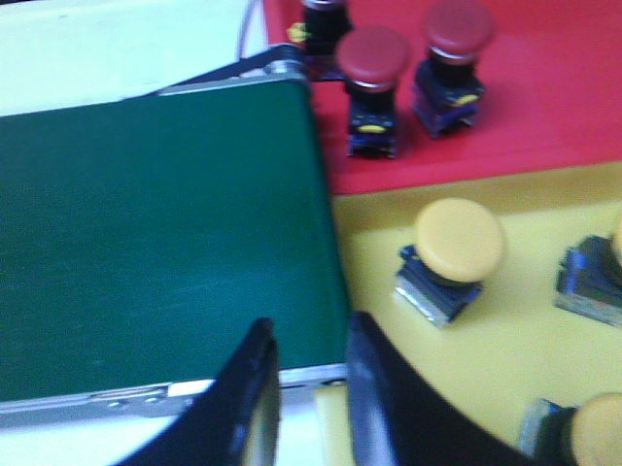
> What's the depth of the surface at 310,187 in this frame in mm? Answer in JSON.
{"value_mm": 228}
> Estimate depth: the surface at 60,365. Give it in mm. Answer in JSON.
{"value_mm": 197}
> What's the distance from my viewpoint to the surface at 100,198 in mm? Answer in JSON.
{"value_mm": 230}
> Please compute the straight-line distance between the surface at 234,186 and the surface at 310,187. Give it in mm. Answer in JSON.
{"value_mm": 36}
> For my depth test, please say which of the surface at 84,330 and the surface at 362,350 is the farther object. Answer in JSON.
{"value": "surface at 84,330"}
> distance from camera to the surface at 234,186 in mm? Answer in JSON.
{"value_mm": 229}
